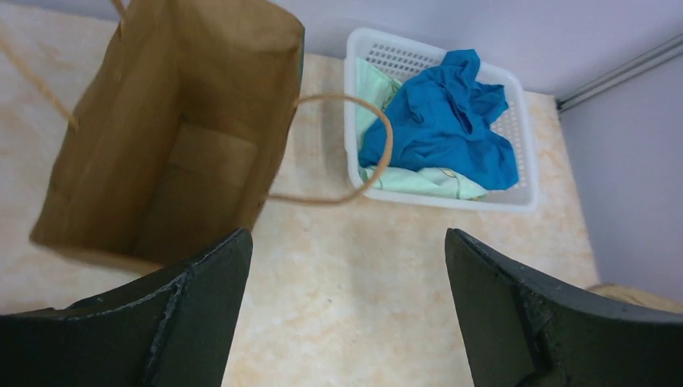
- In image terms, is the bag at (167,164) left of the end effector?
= Yes
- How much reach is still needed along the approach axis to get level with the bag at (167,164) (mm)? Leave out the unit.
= 247
